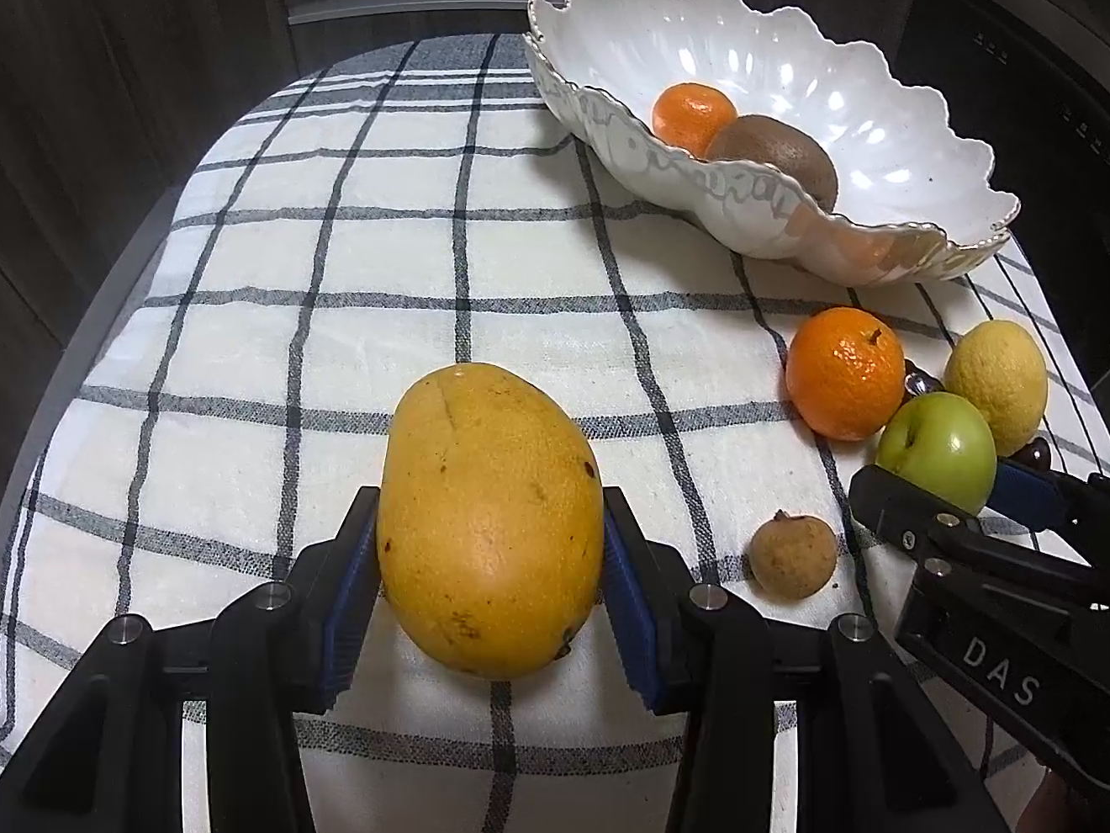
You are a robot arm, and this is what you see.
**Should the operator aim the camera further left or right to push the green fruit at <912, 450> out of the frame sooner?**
left

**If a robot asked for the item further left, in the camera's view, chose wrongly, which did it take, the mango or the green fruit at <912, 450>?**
the green fruit

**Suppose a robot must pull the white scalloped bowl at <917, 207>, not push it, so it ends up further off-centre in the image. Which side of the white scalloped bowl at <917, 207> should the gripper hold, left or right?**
right

